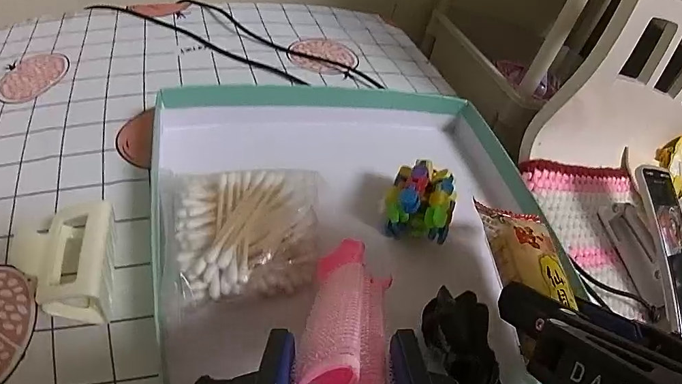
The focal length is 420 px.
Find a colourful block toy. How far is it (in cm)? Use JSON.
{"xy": [422, 202], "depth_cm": 22.7}
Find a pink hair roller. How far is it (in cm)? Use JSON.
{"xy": [344, 333], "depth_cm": 11.6}
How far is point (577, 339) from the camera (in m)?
0.10
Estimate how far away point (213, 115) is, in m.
0.25
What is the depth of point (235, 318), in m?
0.19
